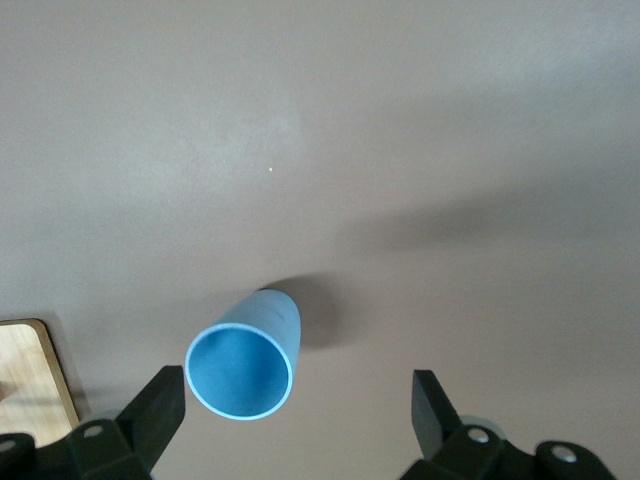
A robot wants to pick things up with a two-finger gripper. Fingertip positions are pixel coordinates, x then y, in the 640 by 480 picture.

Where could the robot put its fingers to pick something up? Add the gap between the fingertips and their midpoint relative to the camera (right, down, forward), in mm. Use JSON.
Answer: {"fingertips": [[193, 334], [297, 382]], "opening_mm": 90, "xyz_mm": [-61, 90, 304]}

